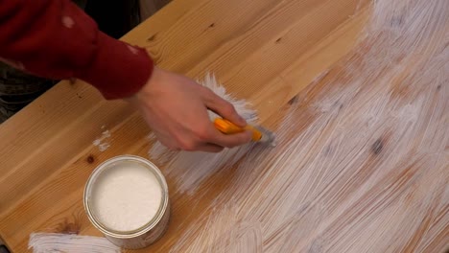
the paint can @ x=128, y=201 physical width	0.10 meters
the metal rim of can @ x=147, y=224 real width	0.10 meters
